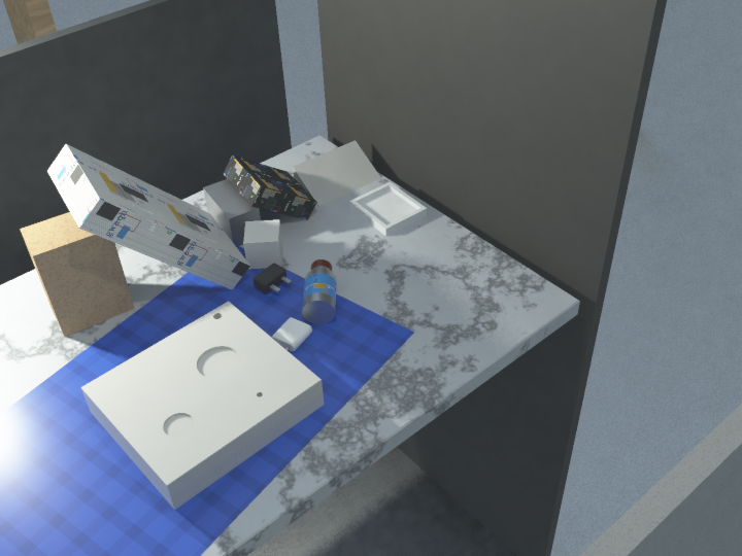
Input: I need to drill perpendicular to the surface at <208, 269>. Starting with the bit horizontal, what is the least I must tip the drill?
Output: 0°.
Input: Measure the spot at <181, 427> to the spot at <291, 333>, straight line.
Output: 0.207 metres.
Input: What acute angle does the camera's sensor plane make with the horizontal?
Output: 48°.
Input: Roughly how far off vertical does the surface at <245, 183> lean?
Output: 36°.
